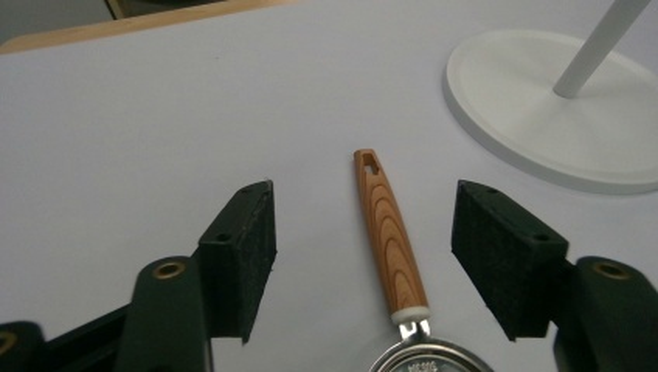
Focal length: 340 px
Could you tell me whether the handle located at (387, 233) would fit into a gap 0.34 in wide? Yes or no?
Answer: no
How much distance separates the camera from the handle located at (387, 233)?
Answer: 7.6 in
